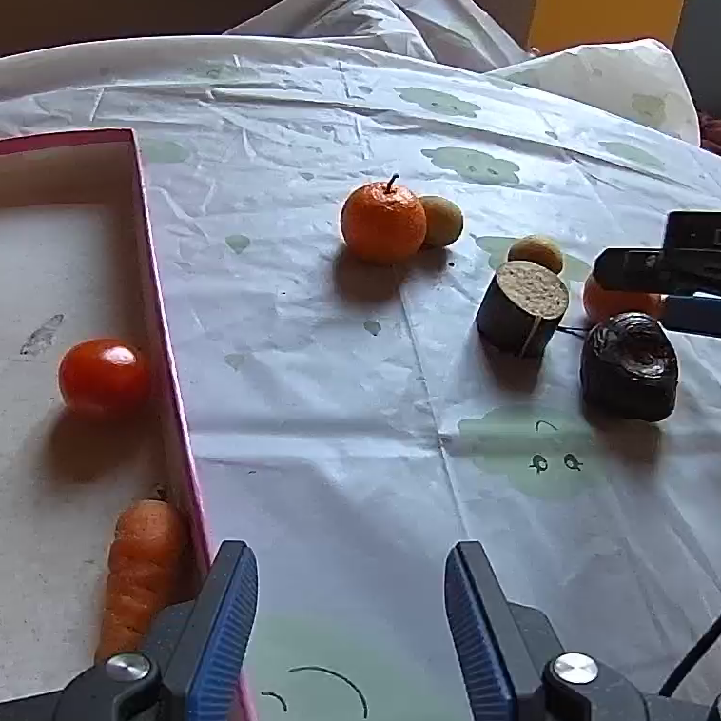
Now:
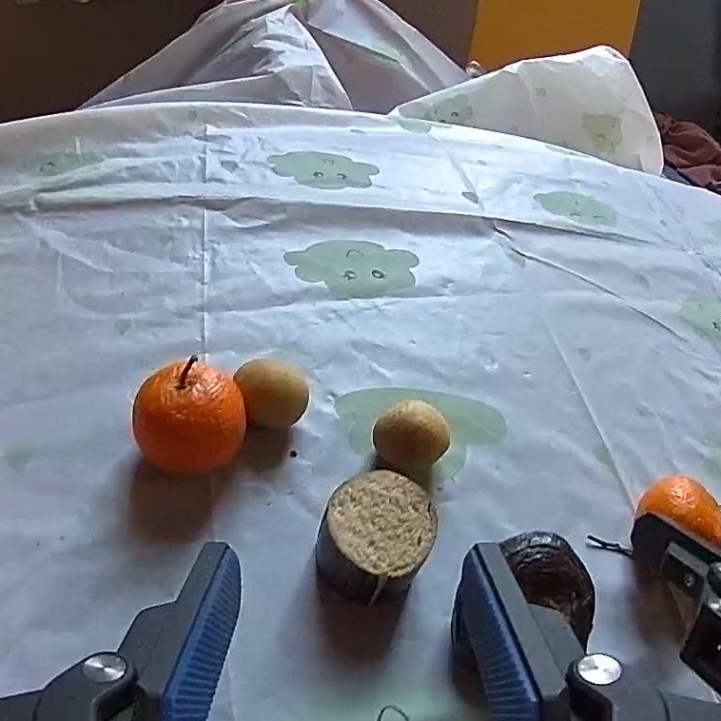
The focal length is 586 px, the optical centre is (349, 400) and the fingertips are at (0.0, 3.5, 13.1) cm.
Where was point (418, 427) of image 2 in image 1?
[544, 248]
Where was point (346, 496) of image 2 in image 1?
[506, 270]
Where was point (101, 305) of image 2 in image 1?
[285, 162]
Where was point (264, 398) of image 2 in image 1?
[436, 218]
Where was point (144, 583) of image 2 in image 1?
[354, 325]
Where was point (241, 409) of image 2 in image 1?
[424, 218]
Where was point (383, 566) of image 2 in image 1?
[537, 312]
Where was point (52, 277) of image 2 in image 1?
[239, 141]
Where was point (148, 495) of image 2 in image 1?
[348, 274]
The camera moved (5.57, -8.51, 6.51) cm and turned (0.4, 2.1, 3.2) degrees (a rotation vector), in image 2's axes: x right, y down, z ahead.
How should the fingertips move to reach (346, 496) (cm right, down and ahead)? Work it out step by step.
Same point in image 1: (506, 270)
Lens distortion: small
Corrected for the turn = (506, 270) rotated by (-0.4, -2.1, -3.2) degrees = (476, 268)
Disparity in y = 268 - 496 = -228 px
Pixels from centre = 268 - 400 = -132 px
Depth = (focal length * move down - pixels from centre * move ahead) / disparity = (586 * (-8.51) - (-132) * 6.51) / (-228) = (-4986.86 - (-859.32)) / (-228) = -4127.54 / (-228) = 18.1 cm
Right of the camera = (x - centre x) * depth / focal length = (346 - 349) * 18.1 / 586 = -0.1 cm
Down from the camera = (y - centre y) * depth / focal length = (496 - 400) * 18.1 / 586 = 3.0 cm
From the fingertips = (right, down, depth) - fingertips = (-0.1, 3.0, 18.1) - (0.0, 3.5, 13.1) = (-0.1, -0.5, 5.0) cm
Between the fingers? no
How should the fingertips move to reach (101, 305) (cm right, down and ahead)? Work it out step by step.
Same point in image 1: (285, 162)
Lens distortion: too large to triangulate
Estimated depth ≈ 23.8 cm
Right of the camera ≈ -10.9 cm
Down from the camera ≈ -4.2 cm
From the fingertips = (right, down, depth) - fingertips = (-10.9, -4.2, 23.8) - (0.0, 3.5, 13.1) = (-10.9, -7.7, 10.7) cm
Between the fingers? no
